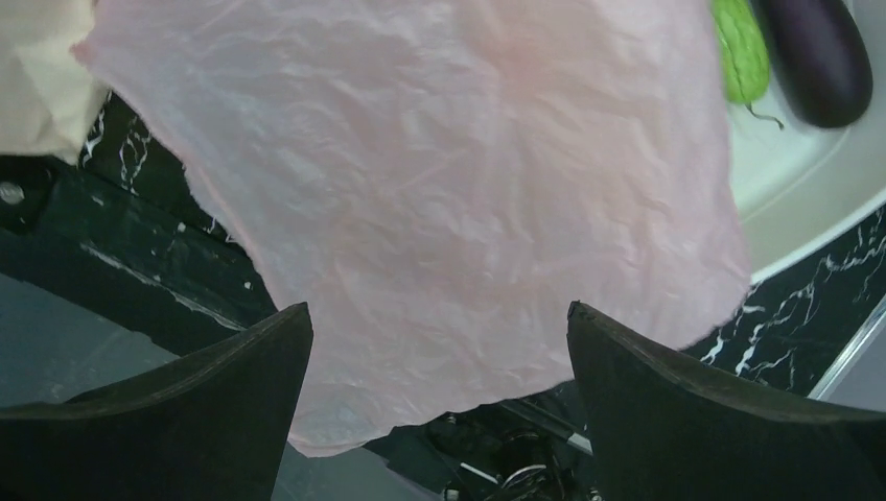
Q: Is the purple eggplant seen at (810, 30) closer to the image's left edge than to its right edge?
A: no
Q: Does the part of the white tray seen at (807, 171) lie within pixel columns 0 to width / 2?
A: no
